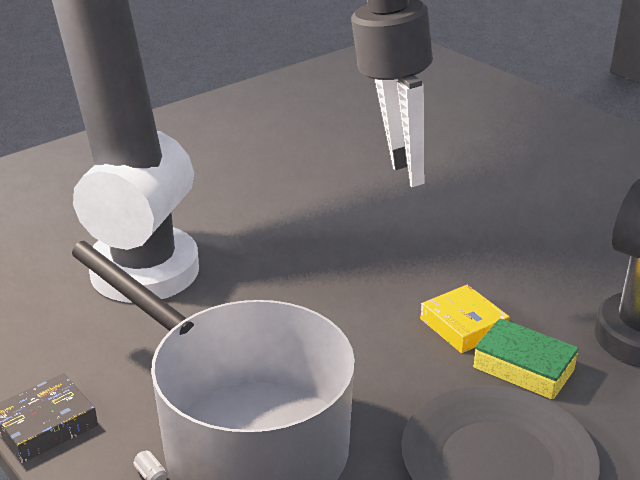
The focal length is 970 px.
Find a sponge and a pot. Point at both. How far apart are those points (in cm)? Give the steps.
Sponge: at (525, 358), depth ≈ 108.5 cm
Pot: at (245, 386), depth ≈ 108.9 cm
Offset across the image ≈ 31.6 cm
Depth offset = 108.9 − 108.5 = 0.4 cm
Straight-line distance = √(offset across the image² + depth offset²) = √(31.6² + 0.4²) = 31.6 cm
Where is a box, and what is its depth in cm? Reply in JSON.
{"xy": [461, 317], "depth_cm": 116.0}
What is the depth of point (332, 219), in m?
1.396
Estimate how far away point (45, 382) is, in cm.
105.9
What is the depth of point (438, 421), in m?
1.032
